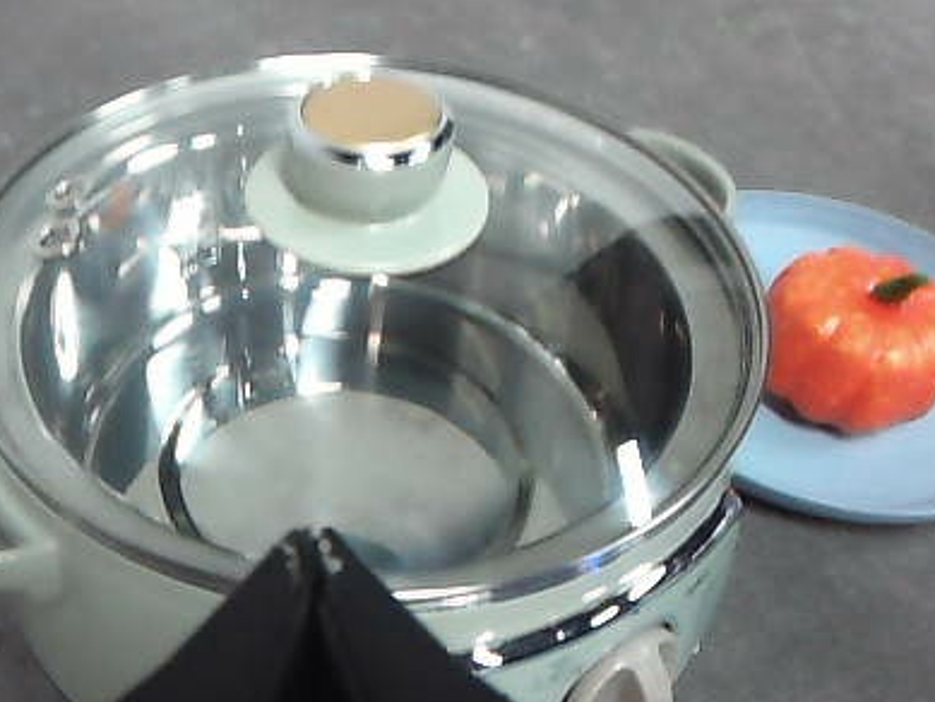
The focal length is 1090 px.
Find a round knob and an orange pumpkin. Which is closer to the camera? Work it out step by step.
Round knob: at (366, 162), depth ≈ 28.3 cm
Orange pumpkin: at (866, 330), depth ≈ 43.3 cm
Depths: 28.3 < 43.3
Closer to the camera: round knob
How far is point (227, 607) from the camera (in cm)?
10.8
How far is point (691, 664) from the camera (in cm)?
39.3
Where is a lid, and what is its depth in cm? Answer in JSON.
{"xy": [477, 405], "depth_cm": 42.1}
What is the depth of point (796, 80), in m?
0.663
